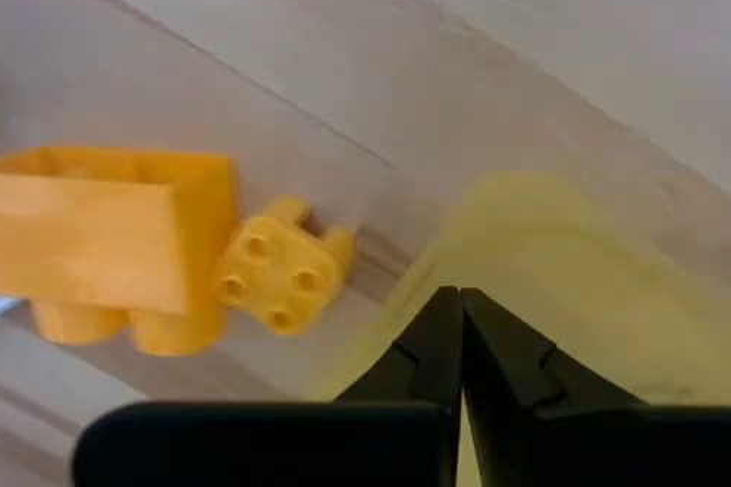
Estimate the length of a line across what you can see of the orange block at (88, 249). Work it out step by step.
True size ≈ 5.9 cm
Edges: (82, 342), (95, 149)
Size in pixels = √((95 - 82)² + (342 - 149)²) = 193 px
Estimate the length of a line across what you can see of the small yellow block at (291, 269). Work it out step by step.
True size ≈ 3.1 cm
Edges: (237, 234), (333, 297)
Size in pixels = √((333 - 237)² + (297 - 234)²) = 115 px
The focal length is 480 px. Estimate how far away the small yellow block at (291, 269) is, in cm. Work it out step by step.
Depth = focal length · true size / size in pixels = 480 · 3.1 / 115 = 12.9 cm
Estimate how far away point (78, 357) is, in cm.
18.4
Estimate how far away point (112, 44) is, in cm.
13.7
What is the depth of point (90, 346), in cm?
18.1
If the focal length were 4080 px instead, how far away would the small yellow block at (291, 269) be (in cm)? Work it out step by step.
Depth = focal length · true size / size in pixels = 4080 · 3.1 / 115 = 110.0 cm
